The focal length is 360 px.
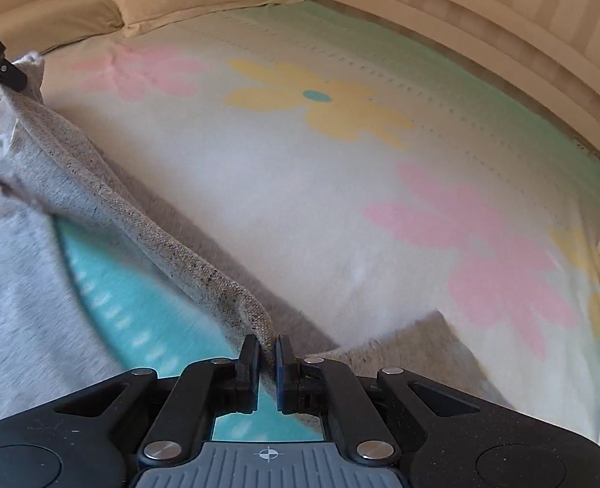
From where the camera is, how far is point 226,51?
2.152 ft

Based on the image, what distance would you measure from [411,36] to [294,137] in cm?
88.4

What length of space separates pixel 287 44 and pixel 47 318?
0.733 metres

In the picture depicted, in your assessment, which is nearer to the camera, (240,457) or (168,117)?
(240,457)

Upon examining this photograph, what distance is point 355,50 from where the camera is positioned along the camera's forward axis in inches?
31.53

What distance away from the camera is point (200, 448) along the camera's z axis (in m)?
0.057

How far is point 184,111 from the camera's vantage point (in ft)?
1.581

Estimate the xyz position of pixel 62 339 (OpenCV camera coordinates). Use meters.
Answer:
(-0.184, 0.072, 0.233)

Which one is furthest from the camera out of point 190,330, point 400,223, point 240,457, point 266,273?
point 400,223

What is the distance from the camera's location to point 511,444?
0.054m

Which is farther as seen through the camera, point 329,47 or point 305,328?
point 329,47

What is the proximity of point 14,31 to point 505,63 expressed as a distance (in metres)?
1.278

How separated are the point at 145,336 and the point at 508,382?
32.7 centimetres

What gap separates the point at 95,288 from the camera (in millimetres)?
272

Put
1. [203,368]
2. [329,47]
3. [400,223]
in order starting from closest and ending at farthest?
[203,368], [400,223], [329,47]

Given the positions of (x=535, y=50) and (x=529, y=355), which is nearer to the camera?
(x=529, y=355)

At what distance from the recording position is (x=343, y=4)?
1.132 m

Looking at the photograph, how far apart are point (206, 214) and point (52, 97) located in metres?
0.393

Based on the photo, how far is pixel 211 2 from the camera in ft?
2.792

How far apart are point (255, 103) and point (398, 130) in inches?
8.97

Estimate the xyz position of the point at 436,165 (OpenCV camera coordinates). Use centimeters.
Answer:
(20.4, -11.8, 51.1)

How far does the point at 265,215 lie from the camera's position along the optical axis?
14.53 inches

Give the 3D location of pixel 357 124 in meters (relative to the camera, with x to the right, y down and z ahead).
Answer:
(0.090, -0.184, 0.540)
